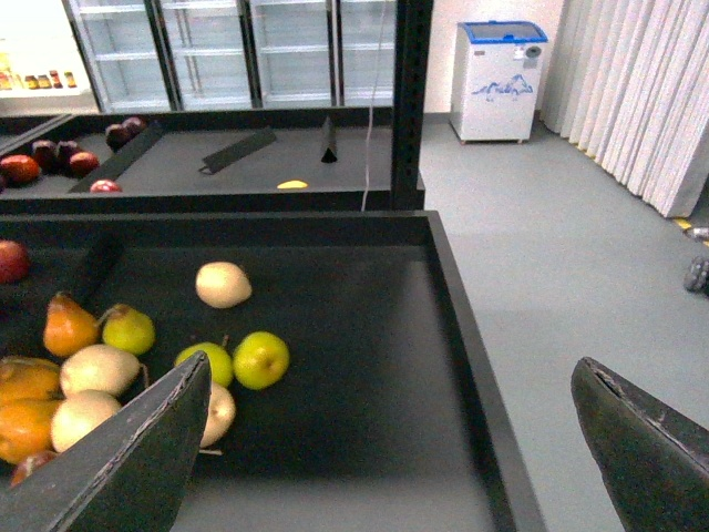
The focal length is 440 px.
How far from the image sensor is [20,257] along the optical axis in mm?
845

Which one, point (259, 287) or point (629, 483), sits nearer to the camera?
point (629, 483)

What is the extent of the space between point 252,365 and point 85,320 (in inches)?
11.81

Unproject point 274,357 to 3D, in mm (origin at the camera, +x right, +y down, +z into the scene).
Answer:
(-108, 116, 594)

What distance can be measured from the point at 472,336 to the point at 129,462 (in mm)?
585

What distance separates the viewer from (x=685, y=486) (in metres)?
0.069

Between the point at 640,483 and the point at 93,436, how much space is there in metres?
0.095

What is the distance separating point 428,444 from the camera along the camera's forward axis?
0.532m

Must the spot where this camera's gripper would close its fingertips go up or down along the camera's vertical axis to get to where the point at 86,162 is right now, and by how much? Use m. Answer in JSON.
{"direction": "up", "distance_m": 0.334}

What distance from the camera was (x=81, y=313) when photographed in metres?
0.684

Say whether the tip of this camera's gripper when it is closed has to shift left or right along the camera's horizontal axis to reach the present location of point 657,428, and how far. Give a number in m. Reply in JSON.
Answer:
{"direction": "right", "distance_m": 0.044}

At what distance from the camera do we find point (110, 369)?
1.894ft

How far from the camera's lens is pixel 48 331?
0.647 m

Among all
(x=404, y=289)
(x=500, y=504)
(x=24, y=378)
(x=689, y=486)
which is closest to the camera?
(x=689, y=486)

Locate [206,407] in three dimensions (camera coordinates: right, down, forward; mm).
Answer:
(-33, 30, 97)

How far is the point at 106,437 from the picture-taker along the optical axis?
71mm

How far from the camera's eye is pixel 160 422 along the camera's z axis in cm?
7.7

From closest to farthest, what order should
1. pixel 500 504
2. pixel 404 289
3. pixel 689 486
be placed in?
pixel 689 486, pixel 500 504, pixel 404 289

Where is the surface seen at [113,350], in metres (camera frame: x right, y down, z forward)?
(-0.334, 0.110, 0.607)

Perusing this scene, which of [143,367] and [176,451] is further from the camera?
[143,367]

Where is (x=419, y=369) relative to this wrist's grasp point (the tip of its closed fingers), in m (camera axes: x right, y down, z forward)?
(0.086, 0.120, 0.540)

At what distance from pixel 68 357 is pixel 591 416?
744mm

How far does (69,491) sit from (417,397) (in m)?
0.565

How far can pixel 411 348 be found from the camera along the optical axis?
67.8 cm

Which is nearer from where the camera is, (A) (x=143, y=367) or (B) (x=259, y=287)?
(A) (x=143, y=367)

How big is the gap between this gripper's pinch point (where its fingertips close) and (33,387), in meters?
0.636
